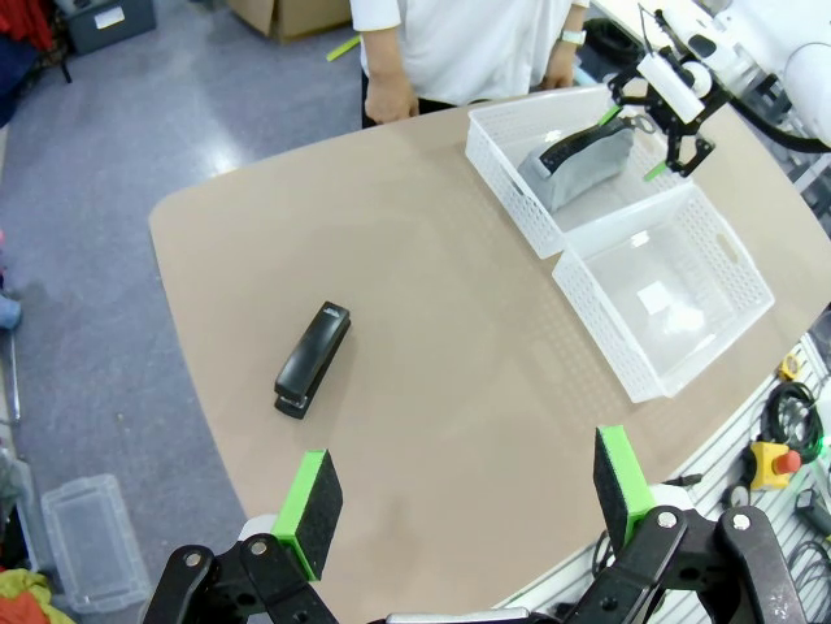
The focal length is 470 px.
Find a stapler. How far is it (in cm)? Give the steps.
Pixel: (312, 359)
Edges: (282, 412), (336, 306)
Apparent span = √((336 − 282)² + (412 − 306)²) = 119 px
Real span ≈ 12.0 cm
Distance from the camera = focal length × real span ÷ apparent span = 470 × 12.0 ÷ 119 = 47.4 cm
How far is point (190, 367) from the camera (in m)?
0.463
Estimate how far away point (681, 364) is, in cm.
54.1
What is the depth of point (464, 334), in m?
0.528
